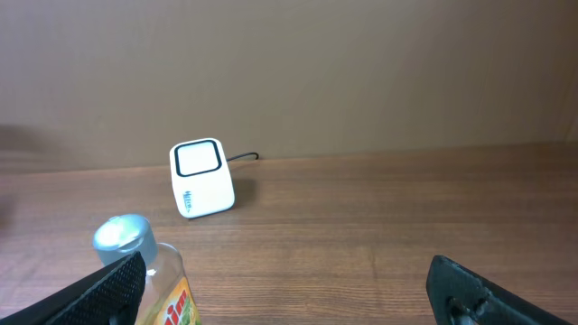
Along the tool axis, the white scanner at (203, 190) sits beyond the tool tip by 31.8 centimetres.
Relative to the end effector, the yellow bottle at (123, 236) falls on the left.
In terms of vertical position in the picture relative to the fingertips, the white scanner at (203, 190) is further up.
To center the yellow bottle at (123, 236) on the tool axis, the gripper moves 9.4 centimetres left and 3.7 centimetres down.
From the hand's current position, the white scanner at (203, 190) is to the left.
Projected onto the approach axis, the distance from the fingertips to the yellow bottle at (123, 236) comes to 6.2 centimetres.
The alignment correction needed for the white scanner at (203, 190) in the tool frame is 12.9 centimetres left and 15.6 centimetres down.
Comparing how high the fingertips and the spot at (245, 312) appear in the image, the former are higher.
